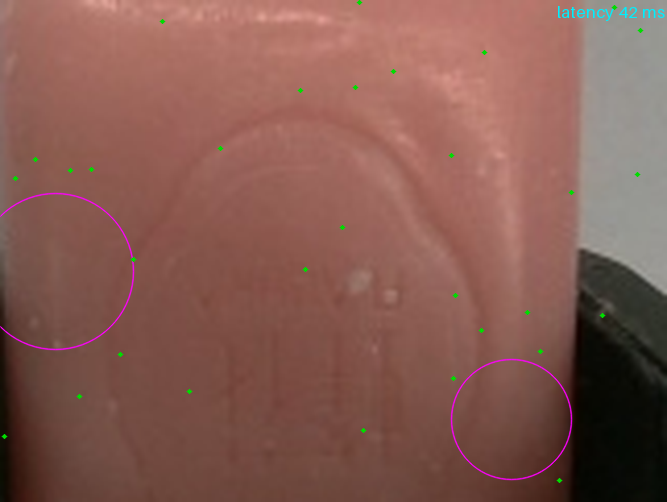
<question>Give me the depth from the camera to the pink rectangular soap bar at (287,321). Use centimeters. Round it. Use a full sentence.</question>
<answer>The pink rectangular soap bar at (287,321) lies at roughly 8 centimetres from the camera.</answer>
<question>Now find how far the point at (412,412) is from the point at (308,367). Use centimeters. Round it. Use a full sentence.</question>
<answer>From the point at (308,367) to the point at (412,412) it is 1 centimetre.</answer>
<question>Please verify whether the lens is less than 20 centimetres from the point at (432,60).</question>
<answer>yes</answer>
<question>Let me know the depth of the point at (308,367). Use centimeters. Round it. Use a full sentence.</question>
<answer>The camera sees the point at (308,367) at a depth of 8 centimetres.</answer>
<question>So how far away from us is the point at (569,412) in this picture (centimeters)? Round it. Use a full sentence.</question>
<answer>The point at (569,412) sits 9 centimetres from the camera.</answer>
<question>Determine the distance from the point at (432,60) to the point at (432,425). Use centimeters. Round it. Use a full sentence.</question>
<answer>The point at (432,425) lies at a distance from the point at (432,60) of about 3 centimetres.</answer>
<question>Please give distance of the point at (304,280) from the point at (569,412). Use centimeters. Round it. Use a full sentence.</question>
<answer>The segment joining the point at (304,280) and the point at (569,412) has a length of 3 centimetres.</answer>
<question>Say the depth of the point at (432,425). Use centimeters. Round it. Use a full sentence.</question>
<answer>The depth of the point at (432,425) is 8 centimetres.</answer>
